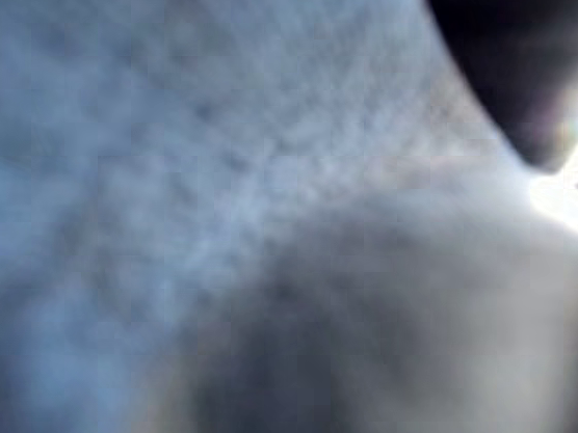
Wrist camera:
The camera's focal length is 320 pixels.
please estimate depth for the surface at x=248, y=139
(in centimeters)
Approximately 6.8cm

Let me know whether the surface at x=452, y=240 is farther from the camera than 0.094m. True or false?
False

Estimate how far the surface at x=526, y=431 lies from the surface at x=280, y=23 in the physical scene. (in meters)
Approximately 0.080m

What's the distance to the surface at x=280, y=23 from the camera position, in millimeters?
Approximately 64mm

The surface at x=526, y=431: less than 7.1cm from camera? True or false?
True

